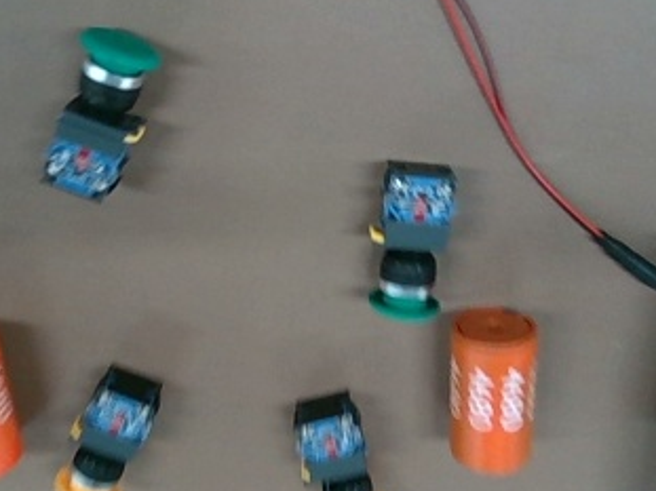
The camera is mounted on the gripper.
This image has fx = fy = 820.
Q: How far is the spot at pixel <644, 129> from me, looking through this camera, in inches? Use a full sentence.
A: From the viewpoint of this photo, the spot at pixel <644, 129> is 16.5 in away.
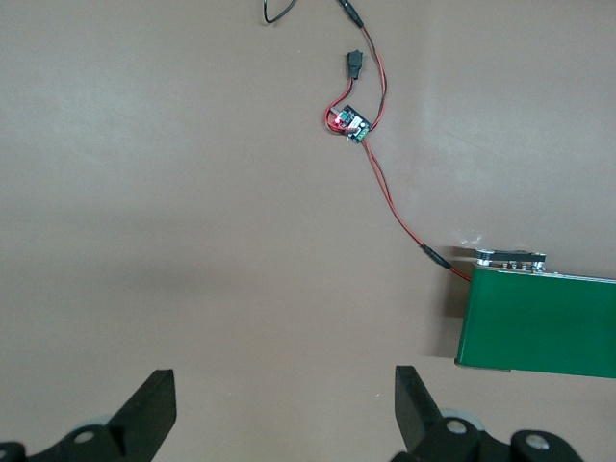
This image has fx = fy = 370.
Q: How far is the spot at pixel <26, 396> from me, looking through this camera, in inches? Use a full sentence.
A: From the viewpoint of this photo, the spot at pixel <26, 396> is 24.4 in away.
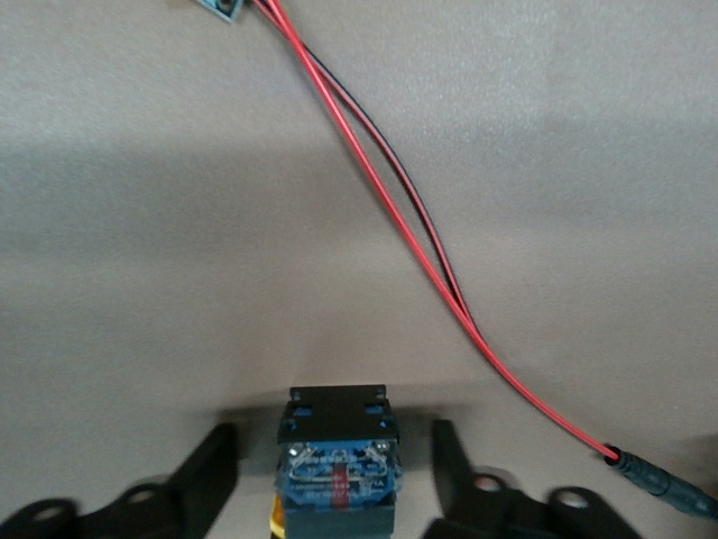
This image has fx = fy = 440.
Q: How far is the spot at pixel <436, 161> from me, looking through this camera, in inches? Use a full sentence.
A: From the viewpoint of this photo, the spot at pixel <436, 161> is 5.0 in away.
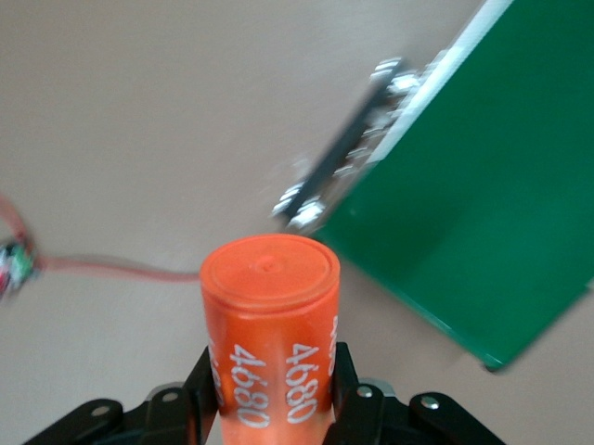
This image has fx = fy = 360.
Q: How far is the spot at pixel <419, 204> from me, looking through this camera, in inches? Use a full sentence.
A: From the viewpoint of this photo, the spot at pixel <419, 204> is 8.3 in away.
